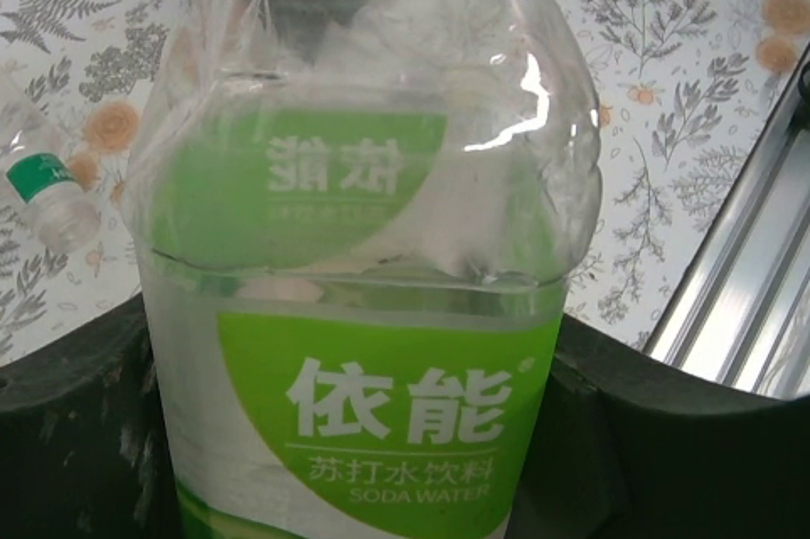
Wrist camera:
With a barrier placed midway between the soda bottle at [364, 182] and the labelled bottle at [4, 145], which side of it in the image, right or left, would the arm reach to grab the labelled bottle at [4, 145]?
Left.
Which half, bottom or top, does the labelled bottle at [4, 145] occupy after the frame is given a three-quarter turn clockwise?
Bottom.
